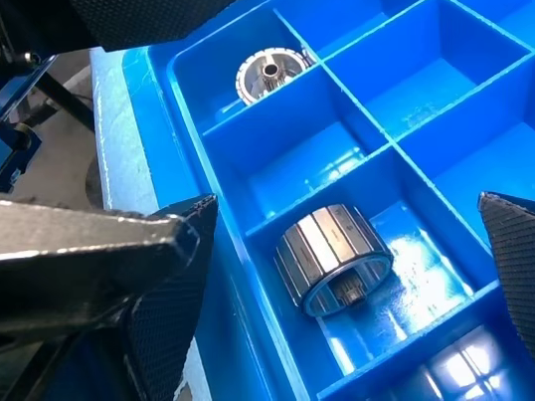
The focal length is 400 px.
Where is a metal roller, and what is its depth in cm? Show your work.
Location: (332, 259)
Endpoints: (288, 289), (374, 231)
Apparent span = √((374 - 288)² + (289 - 231)²) = 104 px
True span ≈ 3.2 cm
Depth = focal length × true span / apparent span = 400 × 3.2 / 104 = 12.3 cm
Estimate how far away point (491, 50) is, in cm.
14.4
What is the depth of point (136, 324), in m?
0.060
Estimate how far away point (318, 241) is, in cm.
11.9
